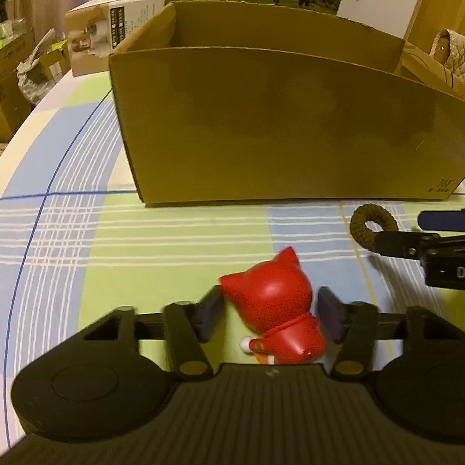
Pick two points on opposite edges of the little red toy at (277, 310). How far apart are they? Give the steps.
True span ≈ 3.8 cm
Edges: (244, 322), (311, 300)
Span in pixels = √((311 - 244)² + (322 - 300)²) = 71 px
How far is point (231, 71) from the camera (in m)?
0.125
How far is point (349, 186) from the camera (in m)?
0.228
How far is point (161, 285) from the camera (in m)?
0.171
